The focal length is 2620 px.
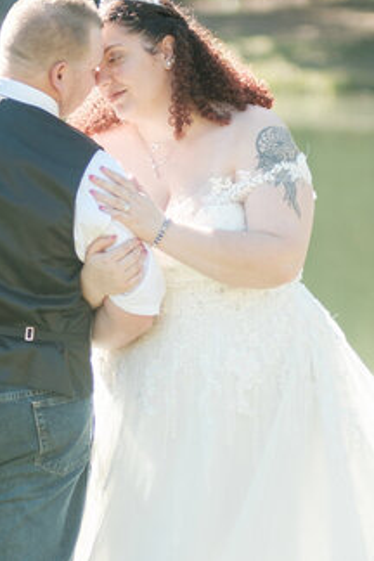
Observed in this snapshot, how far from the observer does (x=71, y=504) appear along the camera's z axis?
19.8 ft

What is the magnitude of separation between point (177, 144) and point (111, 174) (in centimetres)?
102

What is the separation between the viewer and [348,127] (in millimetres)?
47970

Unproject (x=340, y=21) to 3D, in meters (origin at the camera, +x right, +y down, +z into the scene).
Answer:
(4.08, -6.89, 70.00)

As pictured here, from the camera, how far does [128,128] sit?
691cm

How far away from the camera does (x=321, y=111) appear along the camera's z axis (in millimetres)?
51643

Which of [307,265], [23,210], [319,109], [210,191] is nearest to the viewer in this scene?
[23,210]

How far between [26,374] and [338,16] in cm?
6643

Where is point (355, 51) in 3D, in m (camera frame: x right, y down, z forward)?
(4.01, -5.44, 62.40)

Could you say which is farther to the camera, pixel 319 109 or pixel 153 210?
pixel 319 109

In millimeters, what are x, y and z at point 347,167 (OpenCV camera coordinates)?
(2501, -1770, 41006)

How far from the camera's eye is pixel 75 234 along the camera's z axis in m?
5.65

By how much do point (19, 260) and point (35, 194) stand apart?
0.49 ft

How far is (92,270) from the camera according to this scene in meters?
5.78

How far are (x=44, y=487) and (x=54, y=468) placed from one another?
0.05 m

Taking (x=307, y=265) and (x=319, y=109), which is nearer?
(x=307, y=265)

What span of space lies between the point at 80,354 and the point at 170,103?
99 centimetres

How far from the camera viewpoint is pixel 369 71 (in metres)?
58.8

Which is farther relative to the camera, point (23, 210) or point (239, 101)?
point (239, 101)

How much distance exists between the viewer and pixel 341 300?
2689 centimetres

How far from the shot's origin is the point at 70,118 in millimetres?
7220

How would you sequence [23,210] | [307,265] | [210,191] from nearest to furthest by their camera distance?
[23,210]
[210,191]
[307,265]

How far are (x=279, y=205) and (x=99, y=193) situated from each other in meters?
0.75
